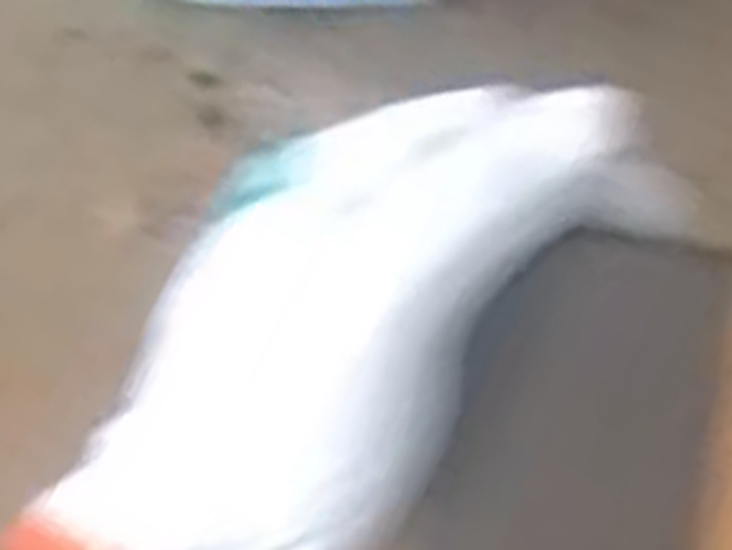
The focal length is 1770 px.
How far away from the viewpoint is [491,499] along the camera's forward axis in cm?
37.1

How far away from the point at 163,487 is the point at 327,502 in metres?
0.03

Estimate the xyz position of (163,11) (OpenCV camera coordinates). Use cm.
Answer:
(-13.8, -18.1, 124.2)

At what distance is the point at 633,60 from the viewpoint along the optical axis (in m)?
1.22

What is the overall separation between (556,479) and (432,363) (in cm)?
3.8

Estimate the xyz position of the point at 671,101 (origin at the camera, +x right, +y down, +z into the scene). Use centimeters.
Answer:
(21.1, -12.0, 120.6)

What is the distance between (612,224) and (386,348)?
0.193ft

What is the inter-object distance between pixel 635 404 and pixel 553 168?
5.2 centimetres

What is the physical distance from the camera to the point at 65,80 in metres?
1.23

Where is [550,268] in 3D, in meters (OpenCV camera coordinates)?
(0.039, -0.001, 0.371)

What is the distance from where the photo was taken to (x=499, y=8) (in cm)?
126.1

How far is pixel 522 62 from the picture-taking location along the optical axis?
1.24 m

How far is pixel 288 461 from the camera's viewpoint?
0.35 metres

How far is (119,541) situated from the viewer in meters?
0.36

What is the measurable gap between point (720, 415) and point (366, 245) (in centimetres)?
8.2

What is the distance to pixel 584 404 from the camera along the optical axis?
369 millimetres

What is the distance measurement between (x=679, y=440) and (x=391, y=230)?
0.246 ft

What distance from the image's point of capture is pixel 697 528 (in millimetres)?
363
